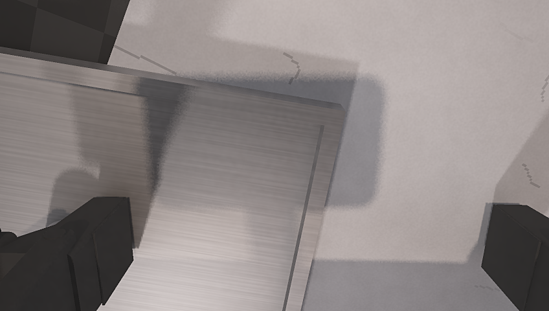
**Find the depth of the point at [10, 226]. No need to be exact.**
around 124 millimetres

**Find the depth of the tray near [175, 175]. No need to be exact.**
around 117 millimetres

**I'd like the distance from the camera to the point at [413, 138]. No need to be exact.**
around 115 millimetres

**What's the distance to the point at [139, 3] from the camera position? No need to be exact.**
around 105 millimetres

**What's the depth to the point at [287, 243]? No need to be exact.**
around 123 millimetres

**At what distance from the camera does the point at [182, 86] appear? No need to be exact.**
around 101 millimetres

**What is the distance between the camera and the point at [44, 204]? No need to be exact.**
around 121 millimetres

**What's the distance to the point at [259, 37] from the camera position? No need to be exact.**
around 107 millimetres

